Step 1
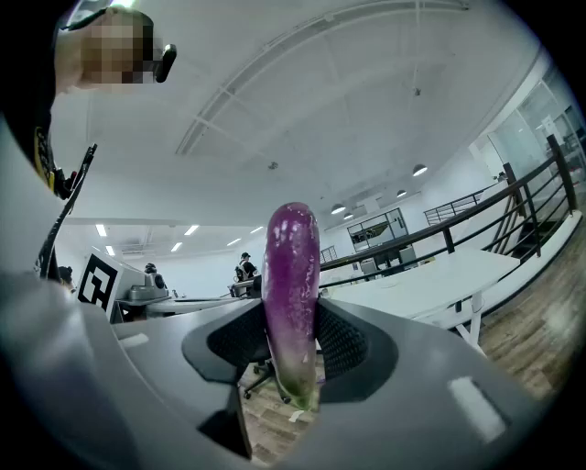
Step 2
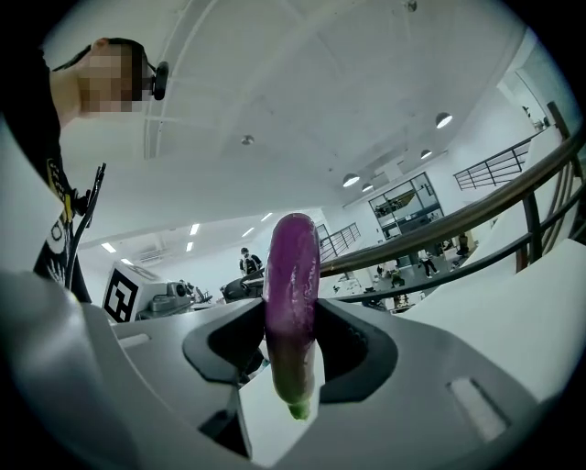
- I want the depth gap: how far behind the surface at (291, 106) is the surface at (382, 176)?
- 348 cm
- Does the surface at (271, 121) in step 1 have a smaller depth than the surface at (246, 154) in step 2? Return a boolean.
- true
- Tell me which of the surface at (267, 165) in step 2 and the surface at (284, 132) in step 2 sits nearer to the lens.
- the surface at (284, 132) in step 2
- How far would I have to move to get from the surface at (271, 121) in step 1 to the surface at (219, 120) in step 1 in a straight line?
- 96 cm
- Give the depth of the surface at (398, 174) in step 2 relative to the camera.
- 482 cm
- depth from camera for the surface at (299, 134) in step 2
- 287 cm
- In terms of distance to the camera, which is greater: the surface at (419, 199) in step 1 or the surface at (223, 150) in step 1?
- the surface at (419, 199) in step 1
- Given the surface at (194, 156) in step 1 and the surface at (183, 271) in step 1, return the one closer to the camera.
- the surface at (194, 156) in step 1
